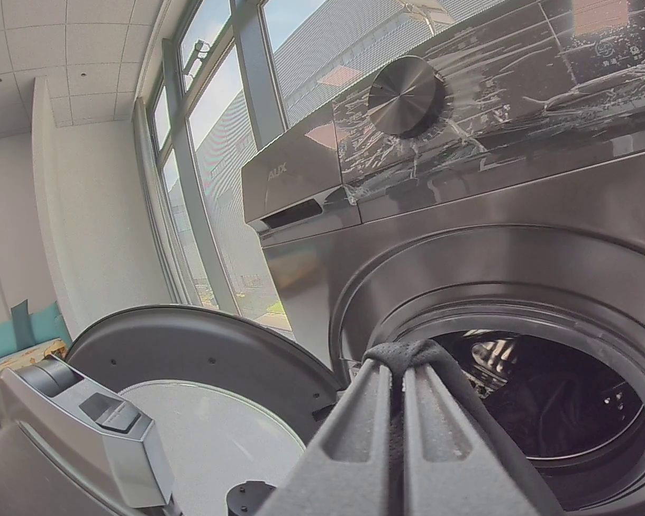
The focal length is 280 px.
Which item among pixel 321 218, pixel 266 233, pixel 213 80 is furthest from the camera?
pixel 213 80

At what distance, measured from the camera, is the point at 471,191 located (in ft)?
0.534

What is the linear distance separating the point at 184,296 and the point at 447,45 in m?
3.991

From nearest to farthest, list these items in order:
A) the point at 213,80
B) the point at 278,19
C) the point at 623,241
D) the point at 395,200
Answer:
1. the point at 623,241
2. the point at 395,200
3. the point at 278,19
4. the point at 213,80

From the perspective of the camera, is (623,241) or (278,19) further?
(278,19)

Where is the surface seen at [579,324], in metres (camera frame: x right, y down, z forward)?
(0.176, 0.056, 0.140)

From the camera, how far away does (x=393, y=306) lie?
268mm

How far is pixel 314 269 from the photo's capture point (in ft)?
1.080

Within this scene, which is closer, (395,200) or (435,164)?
(435,164)

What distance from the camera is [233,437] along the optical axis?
1.067 ft

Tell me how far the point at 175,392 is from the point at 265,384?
116mm

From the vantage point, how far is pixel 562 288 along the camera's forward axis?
14.6 centimetres

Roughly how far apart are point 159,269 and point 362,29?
3.932 metres

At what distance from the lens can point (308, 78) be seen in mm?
1134

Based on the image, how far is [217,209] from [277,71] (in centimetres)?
133.9

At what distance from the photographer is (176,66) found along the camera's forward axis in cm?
237.5

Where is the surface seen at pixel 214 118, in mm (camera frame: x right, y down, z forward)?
(-896, -1040, 1971)

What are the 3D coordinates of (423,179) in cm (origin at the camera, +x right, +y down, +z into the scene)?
(7.3, -5.7, 18.5)

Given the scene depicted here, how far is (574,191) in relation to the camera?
11.4 centimetres

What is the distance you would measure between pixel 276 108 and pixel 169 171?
2.641m

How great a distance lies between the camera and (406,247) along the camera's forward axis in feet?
0.740

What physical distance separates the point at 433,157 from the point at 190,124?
2919 mm

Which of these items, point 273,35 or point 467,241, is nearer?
point 467,241
